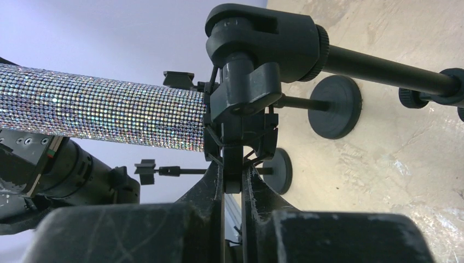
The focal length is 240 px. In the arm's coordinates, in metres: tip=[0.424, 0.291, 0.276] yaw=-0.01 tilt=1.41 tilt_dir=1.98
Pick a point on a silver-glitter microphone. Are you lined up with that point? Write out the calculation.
Silver-glitter microphone: pixel (57, 103)
Spot straight below the gripper: right of the picture
Gap right in the picture ≈ -0.004 m
Gap up in the picture ≈ 0.035 m
Picture right, in the arm's axes = (cos(yaw), sin(yaw)) = (cos(-0.01), sin(-0.01)) = (1.000, -0.010)
Picture up, in the arm's axes = (-sin(yaw), cos(yaw)) = (0.010, 1.000)
Move = gap right * picture right + gap up * picture up = -0.004 * (1.000, -0.010) + 0.035 * (0.010, 1.000) = (-0.004, 0.035) m
Target = tip + move = (0.424, 0.291) + (-0.004, 0.035) = (0.420, 0.326) m
Length of the move = sqrt((-0.004)^2 + 0.035^2) = 0.035 m
Lined up (within 0.02 m)? 0.035 >= 0.02, so no
